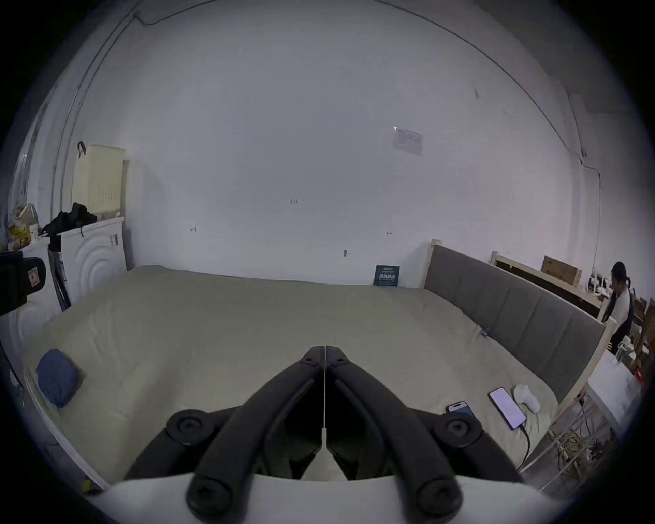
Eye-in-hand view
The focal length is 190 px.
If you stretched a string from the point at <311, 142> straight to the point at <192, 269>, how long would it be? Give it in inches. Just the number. 43.4
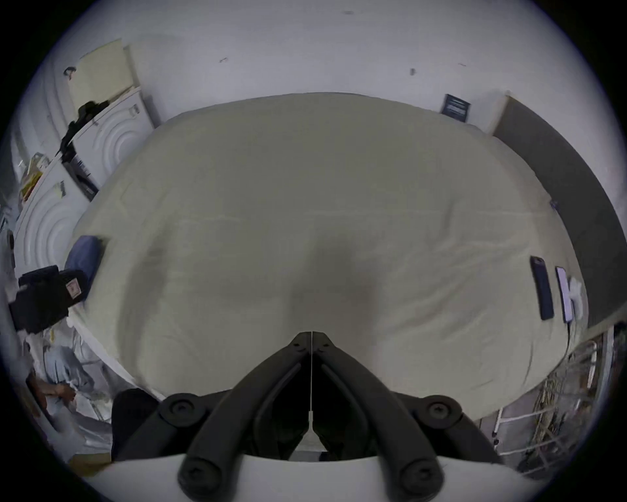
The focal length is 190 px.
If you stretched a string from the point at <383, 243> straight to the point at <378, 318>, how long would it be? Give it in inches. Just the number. 4.1
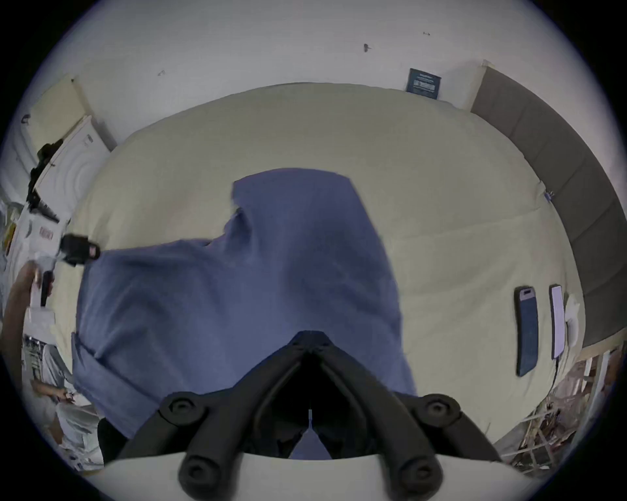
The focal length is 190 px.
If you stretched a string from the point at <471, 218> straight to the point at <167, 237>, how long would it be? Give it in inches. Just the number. 19.4
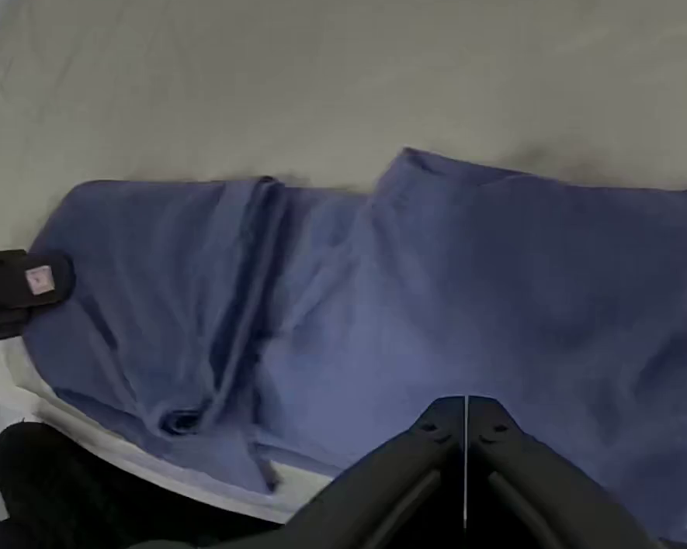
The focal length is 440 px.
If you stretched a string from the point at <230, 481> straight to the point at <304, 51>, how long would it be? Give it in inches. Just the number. 12.3
